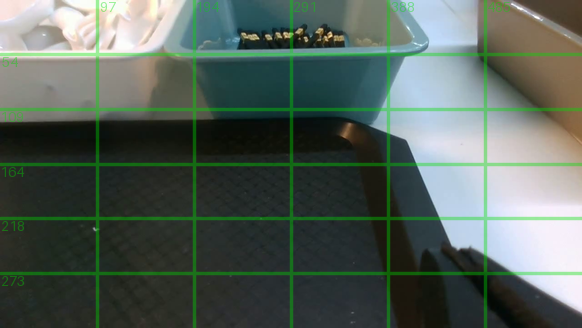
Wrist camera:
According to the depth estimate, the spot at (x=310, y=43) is 58.9 cm from the camera.
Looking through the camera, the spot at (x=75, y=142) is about 39.0 cm away.
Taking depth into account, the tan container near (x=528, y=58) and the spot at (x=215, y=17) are 39.4 cm apart.
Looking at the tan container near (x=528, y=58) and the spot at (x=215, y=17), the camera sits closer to the tan container near (x=528, y=58).
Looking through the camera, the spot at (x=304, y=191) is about 34.5 cm away.
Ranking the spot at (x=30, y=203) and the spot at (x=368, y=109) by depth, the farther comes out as the spot at (x=368, y=109).
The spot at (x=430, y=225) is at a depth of 28.9 cm.
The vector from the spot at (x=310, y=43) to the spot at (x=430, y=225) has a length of 38.0 cm.
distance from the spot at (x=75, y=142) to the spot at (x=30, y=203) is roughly 7.9 cm
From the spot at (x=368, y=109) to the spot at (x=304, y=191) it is 14.1 cm.
